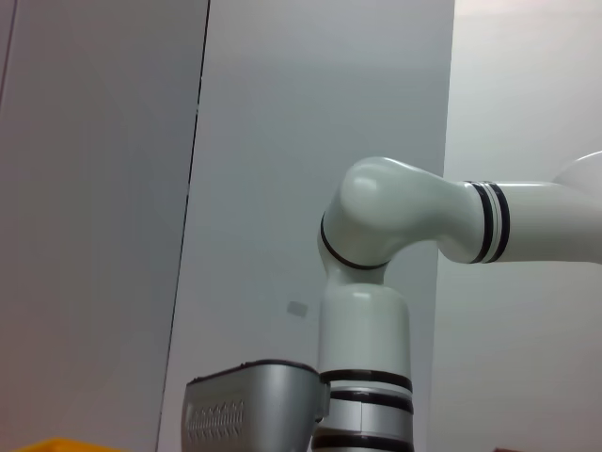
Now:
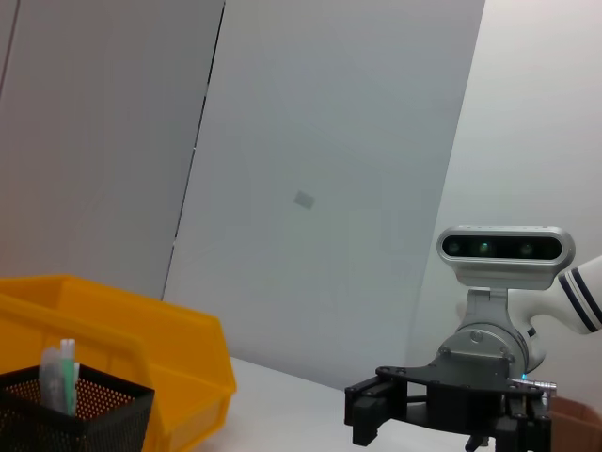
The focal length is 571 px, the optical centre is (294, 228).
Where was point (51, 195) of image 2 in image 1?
[34, 350]
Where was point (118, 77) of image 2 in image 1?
[96, 215]
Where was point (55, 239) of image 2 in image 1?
[42, 395]
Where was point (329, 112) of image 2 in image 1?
[311, 217]
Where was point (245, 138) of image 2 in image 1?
[229, 252]
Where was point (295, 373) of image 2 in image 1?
out of view
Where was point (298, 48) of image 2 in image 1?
[273, 159]
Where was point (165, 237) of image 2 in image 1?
[156, 366]
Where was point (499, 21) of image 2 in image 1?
[455, 98]
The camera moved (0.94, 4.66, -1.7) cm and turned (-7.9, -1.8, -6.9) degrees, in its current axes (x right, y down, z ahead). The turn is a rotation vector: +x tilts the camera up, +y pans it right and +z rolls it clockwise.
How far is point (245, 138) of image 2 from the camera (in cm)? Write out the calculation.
In image 1: (229, 252)
Lens distortion: small
Without the rotation = (229, 252) rotated by (7.9, 1.8, 6.9) degrees = (249, 166)
Parallax in y = 166 - 138 = 28 px
Pixels from centre = 166 - 228 = -62 px
Depth = (focal length · move down - pixels from centre · move ahead) / parallax = (571 · 4.66 - (-62) · (-1.7)) / 28 = (2660.86 - 105.4) / 28 = 2555.46 / 28 = 91.3 cm
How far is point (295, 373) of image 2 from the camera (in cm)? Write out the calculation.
In image 1: out of view, so can't triangulate
Estimated depth ≈ 88.8 cm
